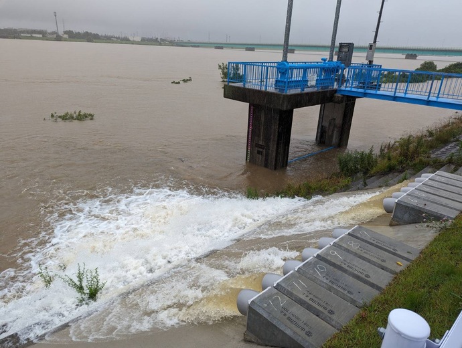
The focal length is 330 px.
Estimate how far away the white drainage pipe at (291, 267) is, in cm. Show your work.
Opposite edges: (282, 273), (302, 262)
Actual span ≈ 31.7 cm
Span in the image = √((302 − 282)² + (273 − 262)²) = 23 px
Distance from the camera = focal length × actual span / span in the image = 330 × 31.7 / 23 = 454.8 cm
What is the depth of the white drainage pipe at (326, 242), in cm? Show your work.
Opposite edges: (318, 248), (333, 238)
Actual span ≈ 30.6 cm
Span in the image = √((333 − 318)² + (248 − 238)²) = 18 px
Distance from the camera = focal length × actual span / span in the image = 330 × 30.6 / 18 = 561.0 cm
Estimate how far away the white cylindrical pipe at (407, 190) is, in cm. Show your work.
Opposite edges: (400, 190), (413, 189)
Actual span ≈ 30.2 cm
Span in the image = √((413 − 400)² + (190 − 189)²) = 13 px
Distance from the camera = focal length × actual span / span in the image = 330 × 30.2 / 13 = 766.6 cm
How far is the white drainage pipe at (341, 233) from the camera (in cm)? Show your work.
Opposite edges: (332, 231), (347, 231)
Actual span ≈ 26.5 cm
Span in the image = 347 − 332 = 15 px
Distance from the camera = focal length × actual span / span in the image = 330 × 26.5 / 15 = 583.0 cm
